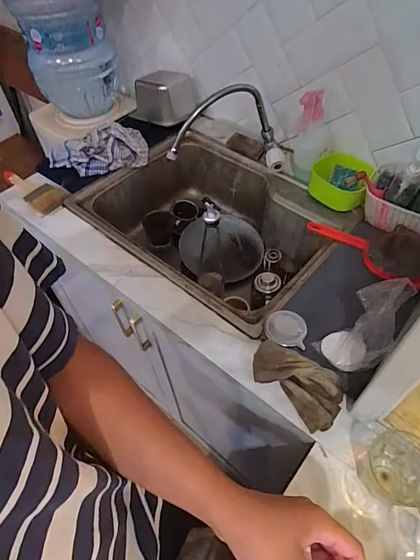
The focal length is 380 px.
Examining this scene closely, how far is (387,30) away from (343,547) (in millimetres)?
790

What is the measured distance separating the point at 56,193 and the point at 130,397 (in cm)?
73.0

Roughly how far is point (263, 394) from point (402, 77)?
66.9 cm

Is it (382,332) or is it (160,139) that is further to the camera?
(160,139)

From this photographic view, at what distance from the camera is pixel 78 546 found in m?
0.286

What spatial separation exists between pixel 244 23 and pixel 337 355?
73.1 centimetres

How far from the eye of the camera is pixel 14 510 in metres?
0.227

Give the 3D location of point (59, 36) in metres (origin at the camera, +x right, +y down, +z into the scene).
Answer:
(-0.403, -0.652, 1.005)

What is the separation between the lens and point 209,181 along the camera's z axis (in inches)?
42.67

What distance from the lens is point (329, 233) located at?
812 millimetres

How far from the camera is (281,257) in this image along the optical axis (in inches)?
38.43

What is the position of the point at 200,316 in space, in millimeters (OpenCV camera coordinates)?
(-18, 68, 697)

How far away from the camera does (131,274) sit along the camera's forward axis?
0.773m

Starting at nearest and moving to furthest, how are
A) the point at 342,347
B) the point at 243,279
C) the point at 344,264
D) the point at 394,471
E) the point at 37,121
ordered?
the point at 394,471
the point at 342,347
the point at 344,264
the point at 243,279
the point at 37,121

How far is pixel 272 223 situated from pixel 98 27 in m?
0.749

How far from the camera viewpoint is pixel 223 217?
107.0 cm

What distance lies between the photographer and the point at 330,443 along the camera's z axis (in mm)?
550

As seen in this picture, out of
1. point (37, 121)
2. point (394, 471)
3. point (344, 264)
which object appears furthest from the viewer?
point (37, 121)

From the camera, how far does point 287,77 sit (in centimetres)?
86.9

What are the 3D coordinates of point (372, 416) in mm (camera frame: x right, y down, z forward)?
(230, 193, 532)

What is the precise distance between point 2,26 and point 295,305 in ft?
5.939

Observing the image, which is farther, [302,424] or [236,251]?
[236,251]

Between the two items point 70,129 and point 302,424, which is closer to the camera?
point 302,424
